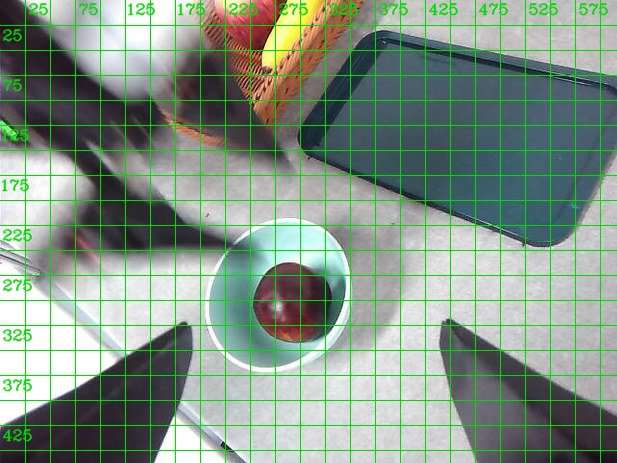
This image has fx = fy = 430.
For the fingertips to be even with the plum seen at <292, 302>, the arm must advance 17.8 centimetres.
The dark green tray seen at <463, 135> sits 38.7 centimetres from the camera.
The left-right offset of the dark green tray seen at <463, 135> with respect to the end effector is 13.0 centimetres right.
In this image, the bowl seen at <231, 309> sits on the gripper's left.
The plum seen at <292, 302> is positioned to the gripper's left.
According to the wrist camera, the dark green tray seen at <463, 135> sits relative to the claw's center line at 1.1 centimetres up.
